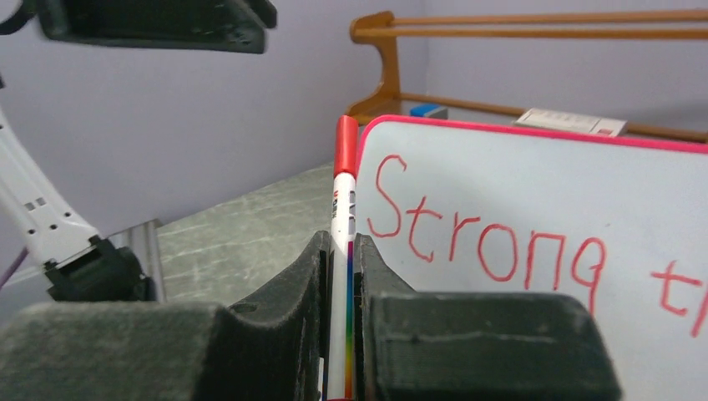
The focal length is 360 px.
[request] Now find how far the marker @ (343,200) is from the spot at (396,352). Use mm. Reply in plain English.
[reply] In the real scene, the spot at (396,352) and the marker @ (343,200) are separated by 127 mm, point to point.
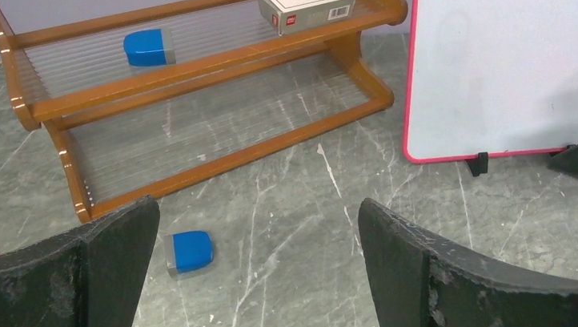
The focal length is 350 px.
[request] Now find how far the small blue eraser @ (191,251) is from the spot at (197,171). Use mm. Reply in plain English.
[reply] In the real scene, the spot at (197,171) and the small blue eraser @ (191,251) are separated by 115 mm, point to point.
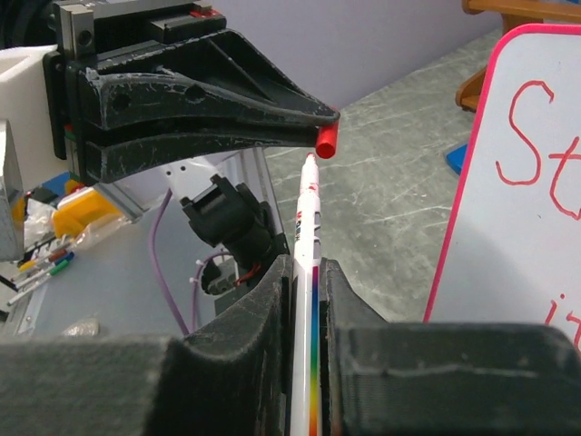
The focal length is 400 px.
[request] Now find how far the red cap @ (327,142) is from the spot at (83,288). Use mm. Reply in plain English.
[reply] In the real scene, the spot at (83,288) and the red cap @ (327,142) are separated by 710 mm, point to point.
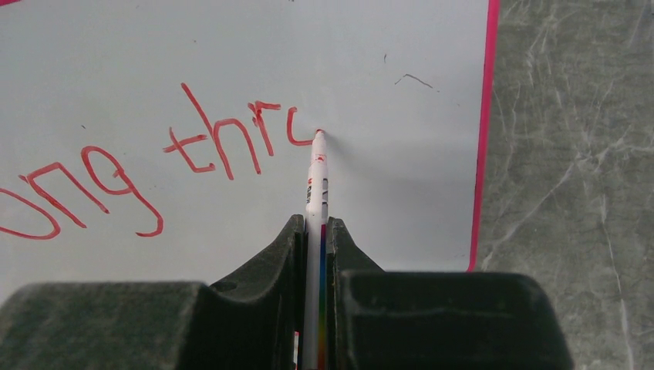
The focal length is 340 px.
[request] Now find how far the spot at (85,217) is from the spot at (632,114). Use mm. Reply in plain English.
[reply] In the real scene, the spot at (632,114) and the spot at (85,217) are separated by 541 mm, point to point.
